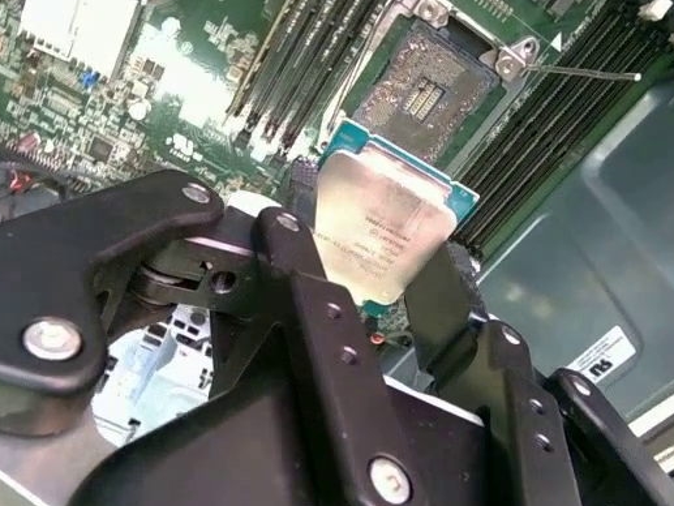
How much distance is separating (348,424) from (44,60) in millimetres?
267

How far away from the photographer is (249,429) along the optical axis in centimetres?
6.6

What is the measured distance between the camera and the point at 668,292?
19.4 centimetres

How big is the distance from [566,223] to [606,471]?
19.1cm

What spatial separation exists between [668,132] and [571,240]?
64 millimetres

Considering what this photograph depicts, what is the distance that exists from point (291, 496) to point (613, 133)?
0.270m

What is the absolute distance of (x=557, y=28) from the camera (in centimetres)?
24.3

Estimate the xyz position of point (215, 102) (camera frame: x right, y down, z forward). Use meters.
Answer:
(-0.062, -0.077, 0.265)

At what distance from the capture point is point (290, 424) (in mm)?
70

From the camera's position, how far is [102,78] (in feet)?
0.850

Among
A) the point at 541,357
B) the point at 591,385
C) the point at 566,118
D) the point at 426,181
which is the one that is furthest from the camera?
the point at 566,118

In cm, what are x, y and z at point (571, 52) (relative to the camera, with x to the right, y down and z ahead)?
(11.0, -9.4, 24.5)

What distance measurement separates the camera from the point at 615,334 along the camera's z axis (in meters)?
0.205

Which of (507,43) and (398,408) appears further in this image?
(507,43)

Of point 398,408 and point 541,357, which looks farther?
point 541,357

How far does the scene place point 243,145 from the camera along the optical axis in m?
0.275

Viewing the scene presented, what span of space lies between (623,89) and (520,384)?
21.4 centimetres

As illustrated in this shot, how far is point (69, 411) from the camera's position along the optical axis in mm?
59

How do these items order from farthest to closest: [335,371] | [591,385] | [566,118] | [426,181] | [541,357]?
[566,118]
[541,357]
[426,181]
[591,385]
[335,371]

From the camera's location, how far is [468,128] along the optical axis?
26.8 cm

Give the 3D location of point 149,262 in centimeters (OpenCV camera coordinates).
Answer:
(-3.6, 0.2, 9.8)

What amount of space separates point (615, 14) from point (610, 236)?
0.330ft

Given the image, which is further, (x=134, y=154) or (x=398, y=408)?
(x=134, y=154)
